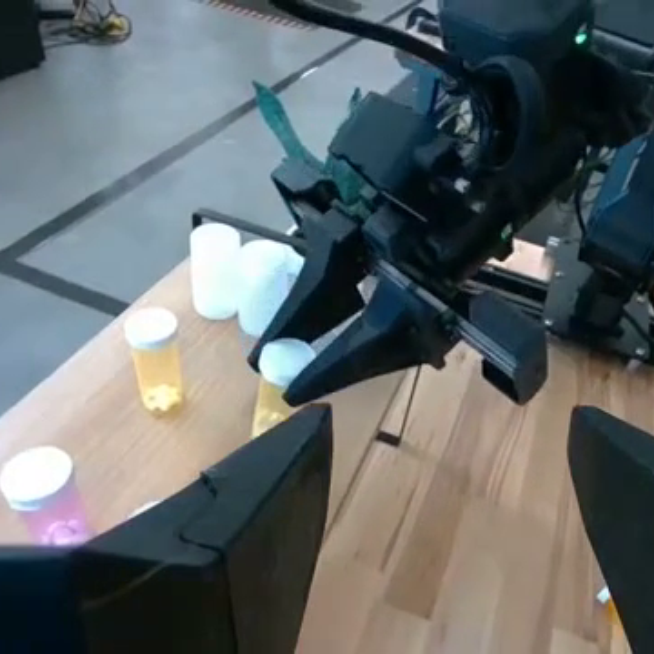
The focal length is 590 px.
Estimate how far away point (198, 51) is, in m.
3.628
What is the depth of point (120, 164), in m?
2.506
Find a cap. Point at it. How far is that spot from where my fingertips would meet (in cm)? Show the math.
Where the fingertips would meet: pixel (463, 434), depth ≈ 11.0 cm
Cap: pixel (153, 324), depth ≈ 32.1 cm
Ahead = object depth − fingertip depth = 32.1 − 11.0 = 21.1 cm
Right of the fingertips ≈ -15.0 cm
Down from the fingertips ≈ -2.3 cm
Distance = √(ahead² + right² + down²) = √(21.1² + (-15.0)² + (-2.3)²) = 26.0 cm
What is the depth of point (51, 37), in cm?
343.2
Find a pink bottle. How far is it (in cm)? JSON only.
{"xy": [35, 480], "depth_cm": 24.1}
